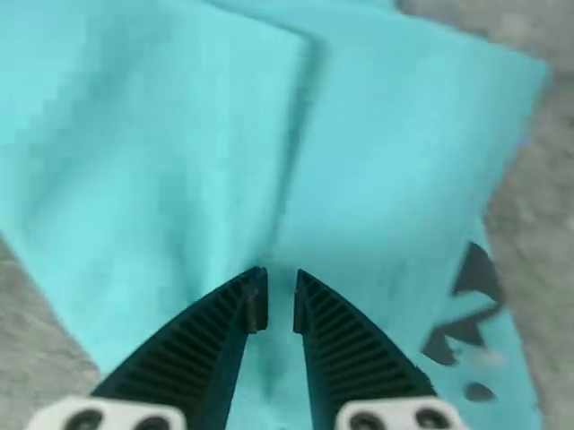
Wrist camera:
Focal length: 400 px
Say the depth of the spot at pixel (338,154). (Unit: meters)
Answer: Its depth is about 0.120 meters.
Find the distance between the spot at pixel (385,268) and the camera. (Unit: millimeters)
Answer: Estimated at 133 millimeters.
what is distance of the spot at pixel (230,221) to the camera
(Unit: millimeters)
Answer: It's about 126 millimeters away.
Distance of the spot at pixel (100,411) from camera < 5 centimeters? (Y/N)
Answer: N
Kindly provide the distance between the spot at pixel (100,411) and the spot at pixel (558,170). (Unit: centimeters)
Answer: Approximately 13.3 centimeters.
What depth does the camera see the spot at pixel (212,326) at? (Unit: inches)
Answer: 4.0 inches from the camera.
